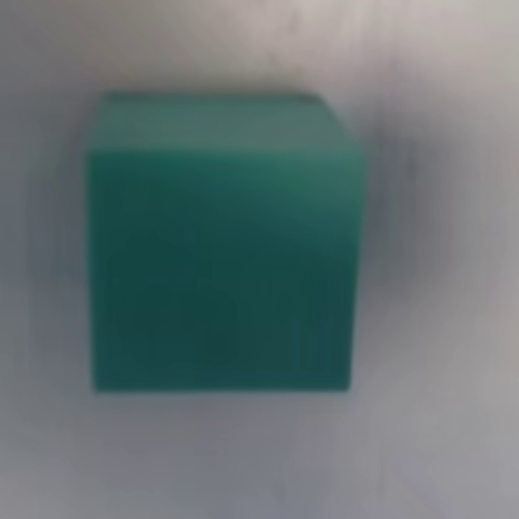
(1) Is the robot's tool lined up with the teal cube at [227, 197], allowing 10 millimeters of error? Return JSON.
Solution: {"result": false}
